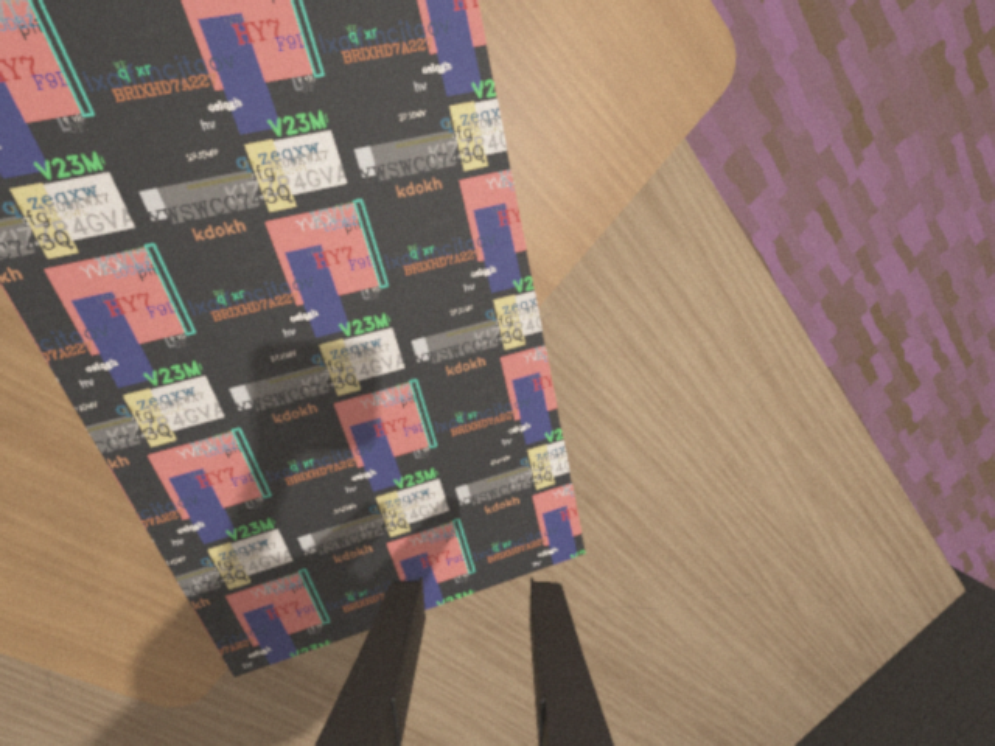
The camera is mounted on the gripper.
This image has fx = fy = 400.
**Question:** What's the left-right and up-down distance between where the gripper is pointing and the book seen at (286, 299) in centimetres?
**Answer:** Jog 6.9 centimetres left and 6.0 centimetres up.

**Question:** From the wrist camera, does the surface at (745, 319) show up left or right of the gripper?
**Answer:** right

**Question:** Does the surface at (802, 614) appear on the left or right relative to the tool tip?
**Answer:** I'd say right.

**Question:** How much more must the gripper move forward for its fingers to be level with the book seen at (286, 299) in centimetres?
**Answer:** I'd say 6.9 centimetres.

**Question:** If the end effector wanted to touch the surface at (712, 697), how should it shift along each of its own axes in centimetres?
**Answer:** 15.0 centimetres right, 21.7 centimetres down and 11.5 centimetres forward to get there.

